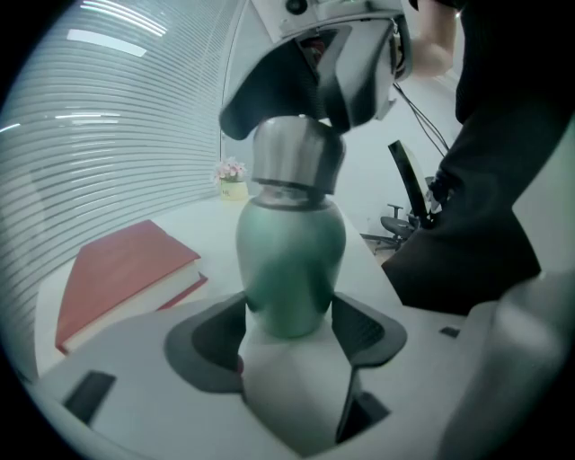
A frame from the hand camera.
(1) Where along the depth axis is the steel lid near (x=296, y=154), counting from the camera? Roughly is fine.
Solution: 2 inches
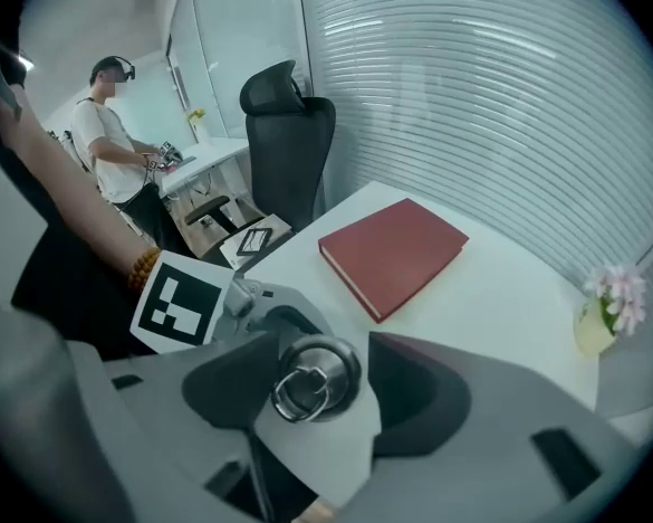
(2) Where along the depth axis is the surface at (x=443, y=255), counting from the camera? Roughly is fine.
Solution: 11 inches
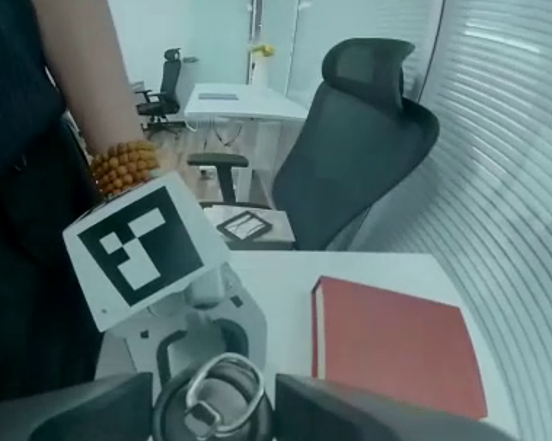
(3) Where along the depth axis is the surface at (x=178, y=125), counting from the camera? Roughly is fine.
Solution: 124 inches
